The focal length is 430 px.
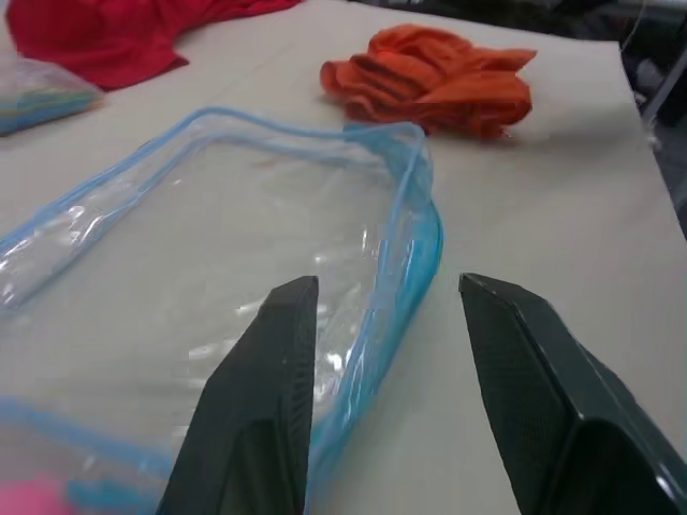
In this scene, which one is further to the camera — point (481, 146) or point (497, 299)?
point (481, 146)

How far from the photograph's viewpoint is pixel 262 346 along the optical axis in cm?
6.9

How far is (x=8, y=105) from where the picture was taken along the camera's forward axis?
332mm

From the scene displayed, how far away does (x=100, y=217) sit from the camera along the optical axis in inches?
10.25

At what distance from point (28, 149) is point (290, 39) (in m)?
0.364

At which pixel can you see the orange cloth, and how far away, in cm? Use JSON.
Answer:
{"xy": [440, 81], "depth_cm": 37.7}

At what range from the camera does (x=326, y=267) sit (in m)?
0.235

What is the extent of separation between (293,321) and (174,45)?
55.2 cm

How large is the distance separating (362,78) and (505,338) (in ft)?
1.193

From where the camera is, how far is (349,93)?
1.272 feet

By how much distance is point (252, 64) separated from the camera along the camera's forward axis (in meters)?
0.489

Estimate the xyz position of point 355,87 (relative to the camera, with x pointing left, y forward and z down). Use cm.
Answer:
(-1.1, 38.0, -15.5)

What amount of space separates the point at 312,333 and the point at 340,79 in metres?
0.352

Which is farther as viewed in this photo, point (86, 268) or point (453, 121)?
point (453, 121)

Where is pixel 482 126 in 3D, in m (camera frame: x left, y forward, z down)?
(-0.121, 0.366, -0.116)

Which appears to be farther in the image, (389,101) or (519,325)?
(389,101)

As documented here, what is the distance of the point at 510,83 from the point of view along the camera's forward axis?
0.362 metres

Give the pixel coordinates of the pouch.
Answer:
(216, 237)

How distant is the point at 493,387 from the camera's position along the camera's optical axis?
80mm
